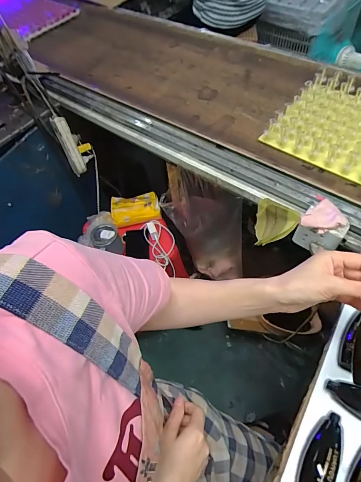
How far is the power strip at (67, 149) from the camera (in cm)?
94.8
